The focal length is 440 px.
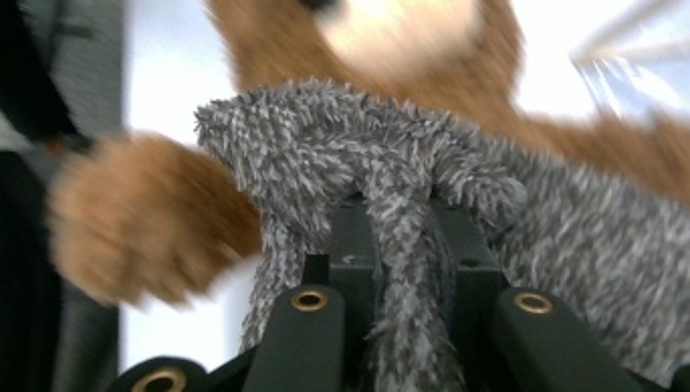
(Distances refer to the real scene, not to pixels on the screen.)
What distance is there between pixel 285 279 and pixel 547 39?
0.267 meters

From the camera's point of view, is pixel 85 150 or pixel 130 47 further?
pixel 85 150

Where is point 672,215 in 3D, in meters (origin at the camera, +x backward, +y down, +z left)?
(-0.098, 0.004, -0.075)

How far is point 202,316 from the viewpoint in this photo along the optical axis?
218 millimetres

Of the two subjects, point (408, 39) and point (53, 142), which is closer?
point (408, 39)

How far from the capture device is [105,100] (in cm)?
111.1

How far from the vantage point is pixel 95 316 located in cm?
30.2

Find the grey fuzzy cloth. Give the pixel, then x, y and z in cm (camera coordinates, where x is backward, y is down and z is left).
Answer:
[590,249], at (-9.7, 1.2, -5.5)

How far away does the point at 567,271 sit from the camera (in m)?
0.095

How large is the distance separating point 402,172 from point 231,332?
147 mm

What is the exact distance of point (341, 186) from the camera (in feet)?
0.352

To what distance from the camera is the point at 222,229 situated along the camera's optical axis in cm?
15.4

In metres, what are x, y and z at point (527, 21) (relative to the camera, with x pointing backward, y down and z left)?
(-0.295, -0.119, -0.124)

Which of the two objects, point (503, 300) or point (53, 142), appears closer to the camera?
point (503, 300)

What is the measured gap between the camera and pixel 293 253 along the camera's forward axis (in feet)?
0.360

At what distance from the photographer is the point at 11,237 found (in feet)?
0.986

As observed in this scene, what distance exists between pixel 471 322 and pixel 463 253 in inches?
0.47

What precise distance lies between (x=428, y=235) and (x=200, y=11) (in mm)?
281
